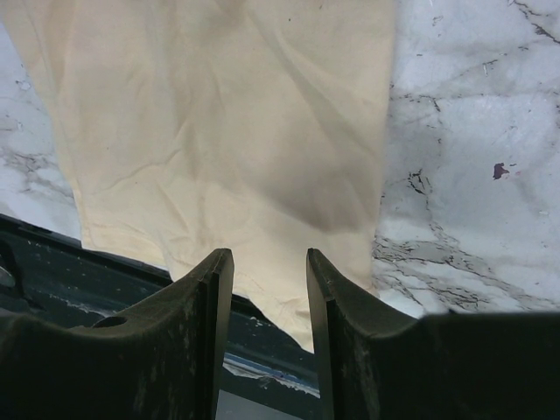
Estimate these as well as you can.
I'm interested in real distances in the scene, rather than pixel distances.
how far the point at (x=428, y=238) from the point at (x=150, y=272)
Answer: 197 millimeters
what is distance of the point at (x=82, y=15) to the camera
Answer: 153 millimeters
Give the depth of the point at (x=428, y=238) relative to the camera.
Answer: 173 millimeters
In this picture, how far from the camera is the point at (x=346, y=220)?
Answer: 180 millimeters
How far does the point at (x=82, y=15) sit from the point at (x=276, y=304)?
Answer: 190 millimeters
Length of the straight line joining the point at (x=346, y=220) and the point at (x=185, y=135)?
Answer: 94 millimeters
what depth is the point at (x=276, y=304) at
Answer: 231 millimeters
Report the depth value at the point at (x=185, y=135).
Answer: 175 millimeters
